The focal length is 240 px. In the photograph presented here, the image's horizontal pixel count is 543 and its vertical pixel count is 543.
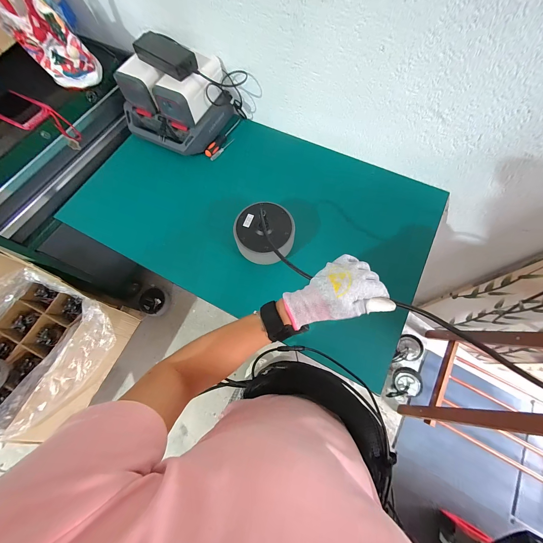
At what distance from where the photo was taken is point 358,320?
57.4cm

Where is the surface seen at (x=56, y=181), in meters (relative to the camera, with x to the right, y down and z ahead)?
(-0.665, -0.279, 0.740)

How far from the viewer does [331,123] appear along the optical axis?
0.697m

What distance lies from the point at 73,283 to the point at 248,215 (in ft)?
3.058

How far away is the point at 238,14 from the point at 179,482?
857 mm

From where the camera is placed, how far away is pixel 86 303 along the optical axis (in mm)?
928

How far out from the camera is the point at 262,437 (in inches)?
8.46

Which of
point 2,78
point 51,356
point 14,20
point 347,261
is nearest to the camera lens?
point 347,261

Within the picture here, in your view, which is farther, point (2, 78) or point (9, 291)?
point (9, 291)

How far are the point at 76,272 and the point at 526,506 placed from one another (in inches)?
85.16

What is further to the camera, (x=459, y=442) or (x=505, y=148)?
(x=459, y=442)

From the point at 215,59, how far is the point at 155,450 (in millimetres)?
885

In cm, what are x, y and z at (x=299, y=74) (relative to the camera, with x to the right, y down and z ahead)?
(7.2, -51.4, 62.5)

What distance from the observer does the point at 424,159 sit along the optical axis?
0.656 metres

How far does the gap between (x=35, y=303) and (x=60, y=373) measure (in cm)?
32.7

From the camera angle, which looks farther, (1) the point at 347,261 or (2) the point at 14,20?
(2) the point at 14,20

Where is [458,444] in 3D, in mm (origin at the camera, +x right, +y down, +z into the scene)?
(841, 778, 1073)

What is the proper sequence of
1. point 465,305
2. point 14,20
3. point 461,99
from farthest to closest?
1. point 465,305
2. point 14,20
3. point 461,99

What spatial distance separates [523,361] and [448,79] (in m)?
1.195

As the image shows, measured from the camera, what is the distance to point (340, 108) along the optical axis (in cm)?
64.8

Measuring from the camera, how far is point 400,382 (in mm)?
1149

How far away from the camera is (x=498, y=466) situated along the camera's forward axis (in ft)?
3.419

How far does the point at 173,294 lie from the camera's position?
135.8 centimetres
